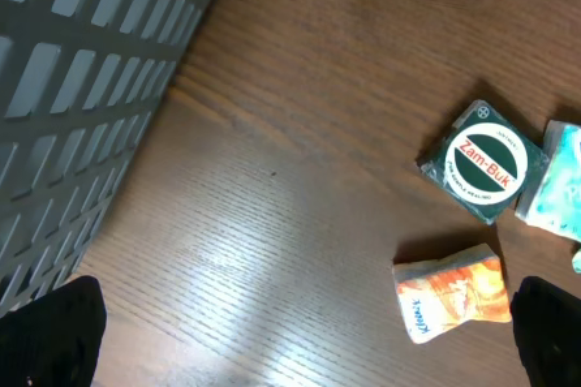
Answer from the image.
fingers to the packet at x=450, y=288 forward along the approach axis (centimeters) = 14.8
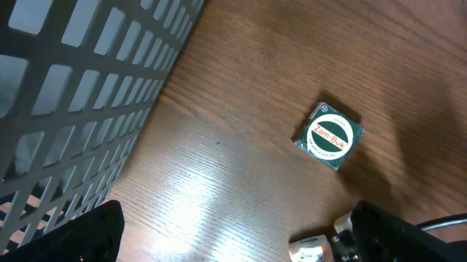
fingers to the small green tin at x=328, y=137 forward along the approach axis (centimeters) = 18.4
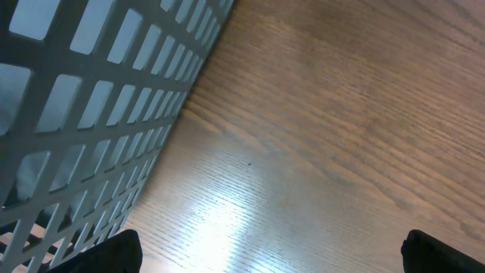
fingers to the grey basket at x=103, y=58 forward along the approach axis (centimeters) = 5.9
